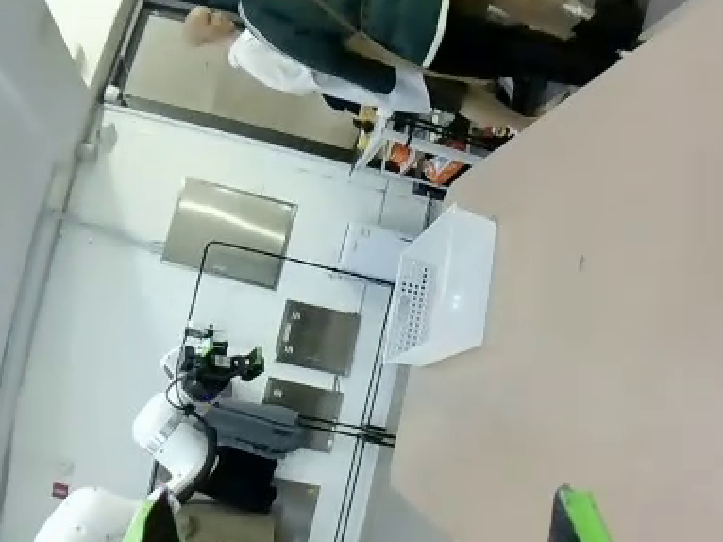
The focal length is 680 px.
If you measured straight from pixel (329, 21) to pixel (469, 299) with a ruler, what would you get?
I get 1.36 metres.
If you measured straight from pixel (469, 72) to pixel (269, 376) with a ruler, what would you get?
I get 2.56 metres.
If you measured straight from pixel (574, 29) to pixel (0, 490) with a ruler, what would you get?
I get 4.05 metres.
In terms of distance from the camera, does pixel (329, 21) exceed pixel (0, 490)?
no
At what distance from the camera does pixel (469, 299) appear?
0.97 metres.
